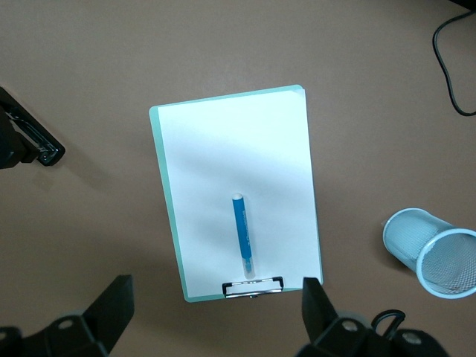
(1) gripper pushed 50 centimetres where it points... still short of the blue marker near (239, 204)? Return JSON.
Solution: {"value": false}
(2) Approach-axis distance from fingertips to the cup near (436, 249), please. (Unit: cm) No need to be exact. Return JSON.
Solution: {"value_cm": 25}
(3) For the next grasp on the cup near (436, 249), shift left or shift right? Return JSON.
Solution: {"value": "right"}
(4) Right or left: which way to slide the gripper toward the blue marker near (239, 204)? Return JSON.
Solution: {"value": "right"}
